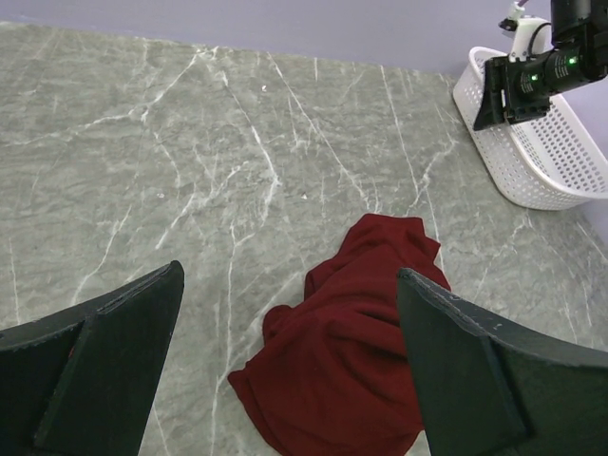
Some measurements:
From the end effector fingertips to the red cloth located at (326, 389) it is 20.1 cm.
